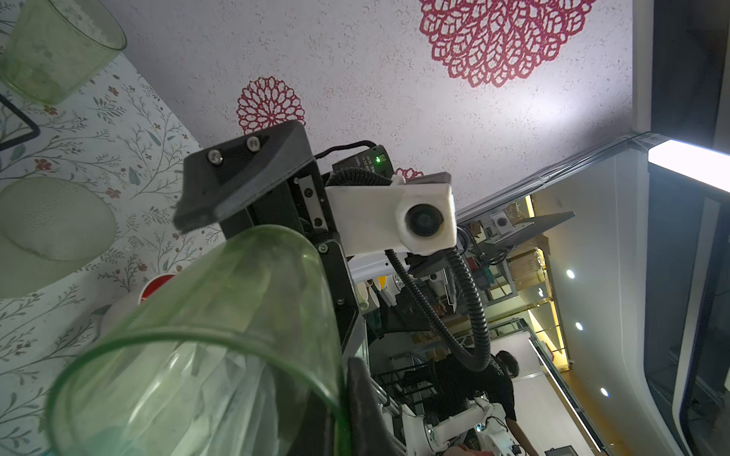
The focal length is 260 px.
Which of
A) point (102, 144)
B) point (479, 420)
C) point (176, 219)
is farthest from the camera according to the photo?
point (479, 420)

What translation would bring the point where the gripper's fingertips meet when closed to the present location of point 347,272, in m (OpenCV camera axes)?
(0.003, -0.021, 0.082)

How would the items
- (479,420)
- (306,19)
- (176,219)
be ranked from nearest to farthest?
(176,219), (306,19), (479,420)

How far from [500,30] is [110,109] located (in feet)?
2.543

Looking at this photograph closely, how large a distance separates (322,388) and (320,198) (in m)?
0.120

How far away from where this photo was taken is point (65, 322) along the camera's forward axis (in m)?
0.284

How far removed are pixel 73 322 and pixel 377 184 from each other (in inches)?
14.70

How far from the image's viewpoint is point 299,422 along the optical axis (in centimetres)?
8.7

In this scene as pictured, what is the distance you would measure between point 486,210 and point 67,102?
0.923 metres

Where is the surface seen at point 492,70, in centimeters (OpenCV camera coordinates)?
(34.4, -33.3, 58.5)

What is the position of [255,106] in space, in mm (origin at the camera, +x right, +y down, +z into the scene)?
(-218, -276, 632)

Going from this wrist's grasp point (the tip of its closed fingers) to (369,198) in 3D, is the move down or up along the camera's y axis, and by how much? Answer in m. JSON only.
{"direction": "up", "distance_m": 0.068}

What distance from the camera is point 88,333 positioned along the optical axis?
0.298 metres

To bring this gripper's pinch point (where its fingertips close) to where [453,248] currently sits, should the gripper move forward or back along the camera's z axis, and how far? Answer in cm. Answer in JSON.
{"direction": "forward", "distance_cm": 6.6}

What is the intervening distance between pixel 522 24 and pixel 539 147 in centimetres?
27.9

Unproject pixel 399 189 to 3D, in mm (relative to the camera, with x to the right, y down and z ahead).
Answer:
(34, -21, 160)

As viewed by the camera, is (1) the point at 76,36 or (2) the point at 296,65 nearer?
(1) the point at 76,36

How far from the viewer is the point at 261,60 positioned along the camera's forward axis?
581mm

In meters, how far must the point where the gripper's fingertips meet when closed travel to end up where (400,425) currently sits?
1.006

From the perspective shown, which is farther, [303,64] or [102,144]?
[303,64]

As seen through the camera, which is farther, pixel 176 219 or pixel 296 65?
pixel 296 65

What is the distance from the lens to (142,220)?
413 millimetres

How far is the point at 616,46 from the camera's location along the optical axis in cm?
55.3

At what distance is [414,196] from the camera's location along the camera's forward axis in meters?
0.152

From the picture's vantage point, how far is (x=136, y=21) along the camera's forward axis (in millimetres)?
549

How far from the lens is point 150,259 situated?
1.304ft

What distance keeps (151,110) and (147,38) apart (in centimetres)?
17.4
